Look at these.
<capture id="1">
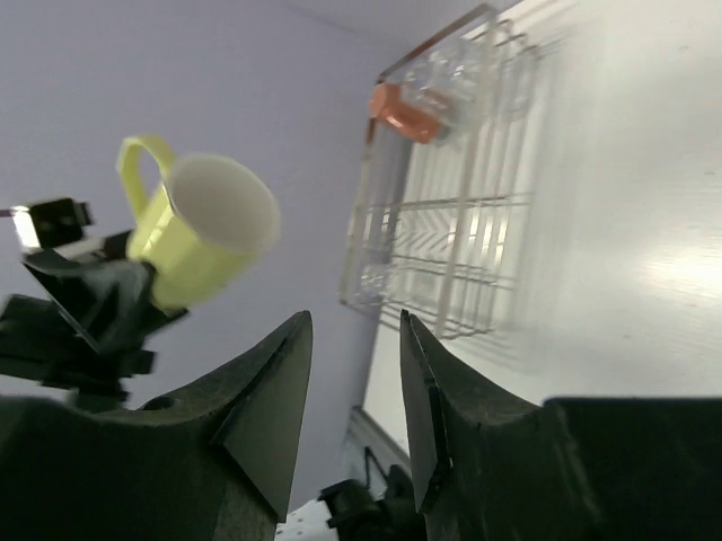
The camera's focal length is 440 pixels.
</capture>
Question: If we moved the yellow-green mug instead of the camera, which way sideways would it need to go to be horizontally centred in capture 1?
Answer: right

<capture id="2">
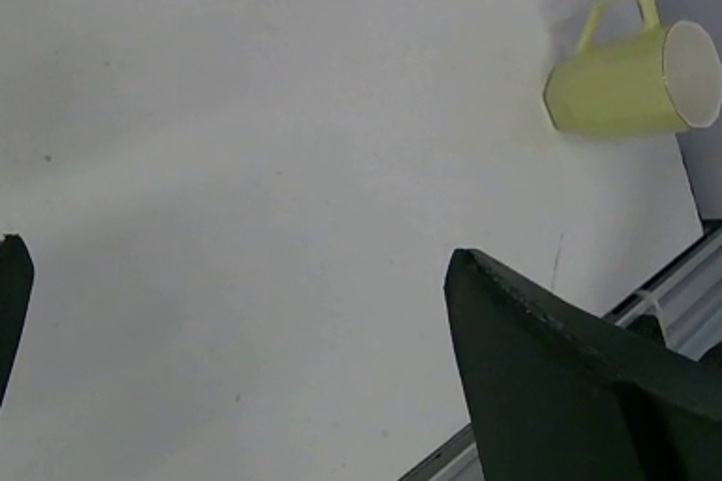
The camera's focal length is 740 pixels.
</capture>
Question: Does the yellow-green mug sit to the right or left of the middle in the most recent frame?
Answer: right

